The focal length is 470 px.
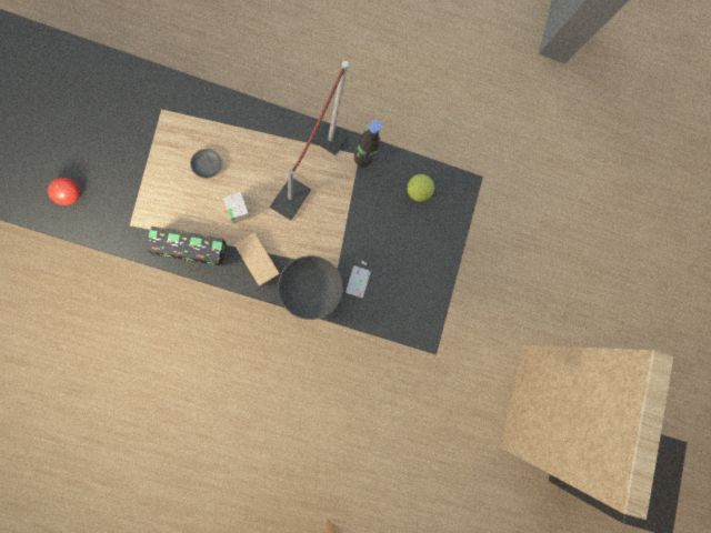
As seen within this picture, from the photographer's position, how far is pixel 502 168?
2230mm

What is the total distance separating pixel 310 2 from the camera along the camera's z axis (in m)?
2.22

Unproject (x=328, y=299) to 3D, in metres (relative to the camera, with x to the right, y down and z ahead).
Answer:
(-0.080, 0.097, 1.375)

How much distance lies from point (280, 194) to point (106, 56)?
2.215 ft

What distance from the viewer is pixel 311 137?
117.0cm

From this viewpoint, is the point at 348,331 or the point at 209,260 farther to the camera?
the point at 348,331

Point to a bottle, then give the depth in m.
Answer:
[368, 144], 1.314 m

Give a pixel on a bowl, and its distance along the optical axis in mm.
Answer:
(310, 288), 1385 mm

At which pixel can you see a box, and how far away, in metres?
(257, 259), 1.354 metres

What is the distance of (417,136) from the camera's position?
2.19 m

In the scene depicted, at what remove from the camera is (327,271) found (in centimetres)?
137.5

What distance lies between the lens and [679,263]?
7.495ft

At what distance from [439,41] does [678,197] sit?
142.6 cm

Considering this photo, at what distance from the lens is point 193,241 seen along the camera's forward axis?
1.29 meters

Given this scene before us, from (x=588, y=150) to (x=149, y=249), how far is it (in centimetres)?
207.3

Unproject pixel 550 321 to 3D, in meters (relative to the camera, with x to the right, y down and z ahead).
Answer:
(0.900, 0.254, 2.150)

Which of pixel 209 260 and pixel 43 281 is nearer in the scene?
pixel 209 260

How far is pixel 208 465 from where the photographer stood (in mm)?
1865

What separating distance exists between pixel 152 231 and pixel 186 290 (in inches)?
28.16

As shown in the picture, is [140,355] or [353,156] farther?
[140,355]
